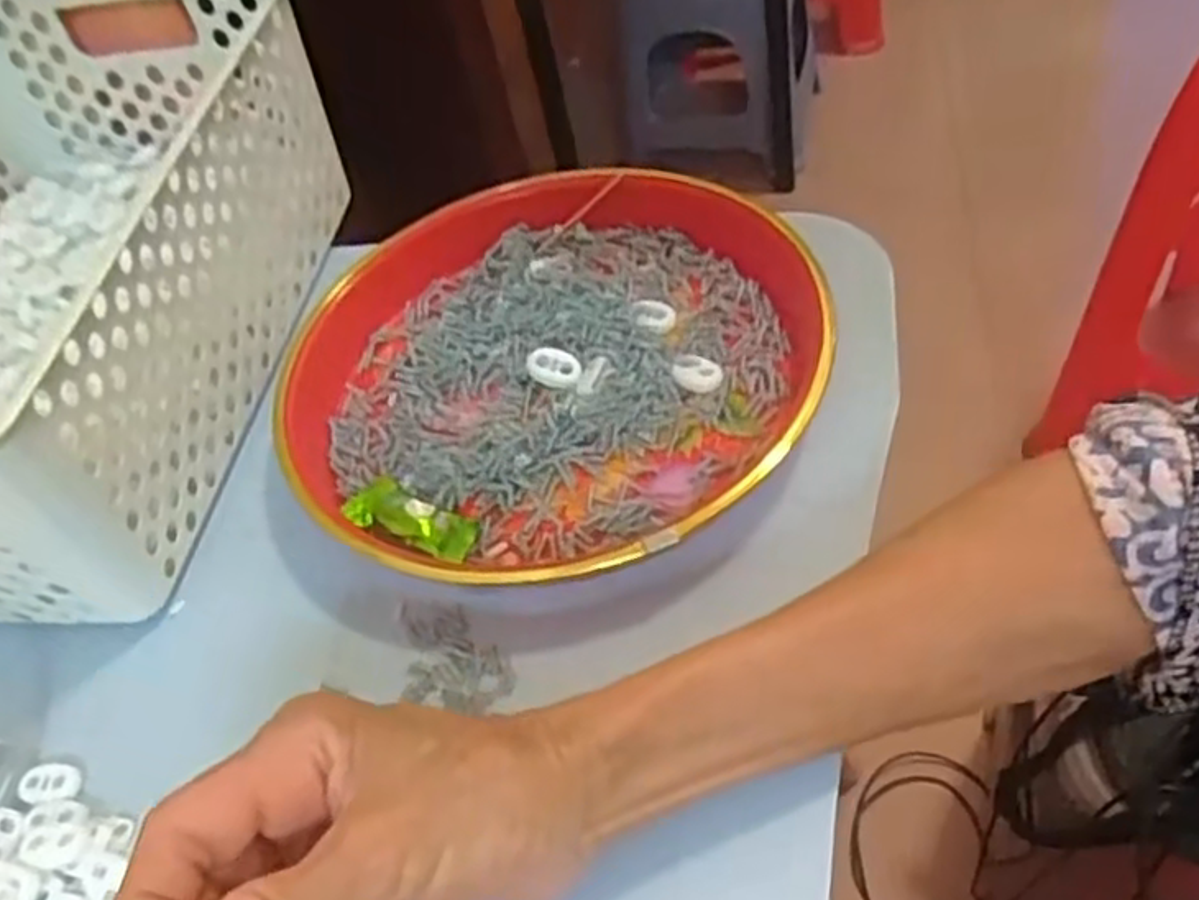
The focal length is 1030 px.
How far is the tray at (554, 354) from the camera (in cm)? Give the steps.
Edges: (281, 378), (829, 378)
Actual span ≈ 22.3 cm
Apparent span = 829 - 281 = 548 px
Distance from the camera = focal length × actual span / apparent span = 1030 × 22.3 / 548 = 41.9 cm
